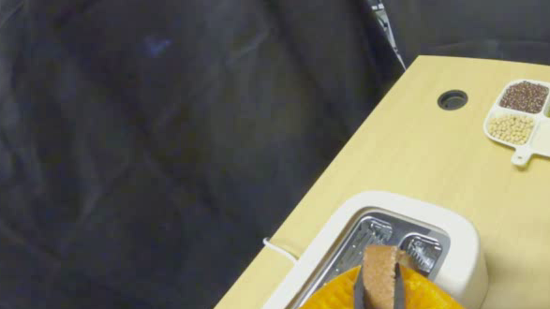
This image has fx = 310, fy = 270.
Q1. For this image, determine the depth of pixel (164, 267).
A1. 0.584 metres

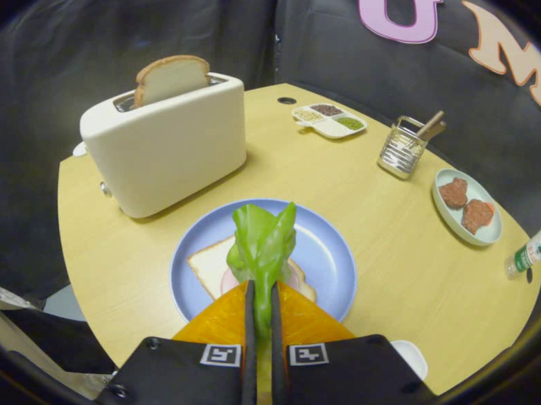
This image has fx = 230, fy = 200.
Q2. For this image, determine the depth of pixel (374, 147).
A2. 0.459 metres

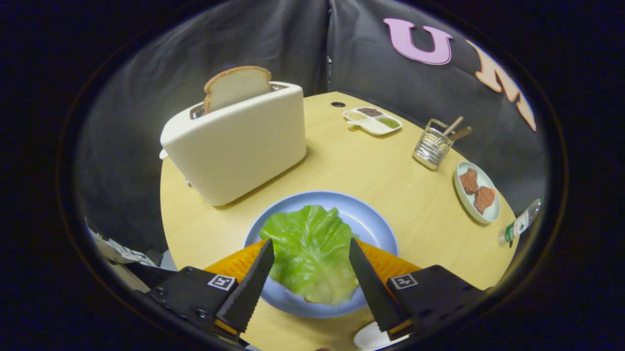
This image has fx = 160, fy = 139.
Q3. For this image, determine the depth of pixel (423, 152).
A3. 0.312 metres

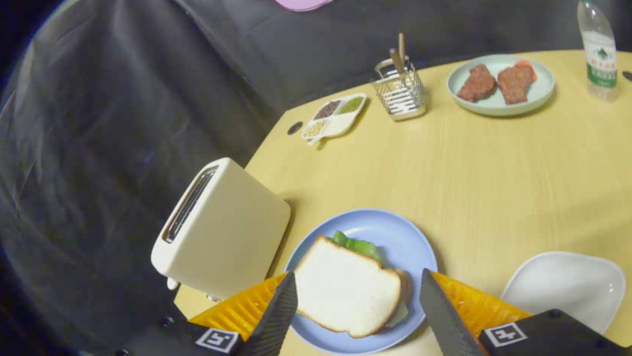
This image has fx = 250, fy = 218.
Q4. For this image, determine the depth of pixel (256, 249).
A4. 0.366 metres

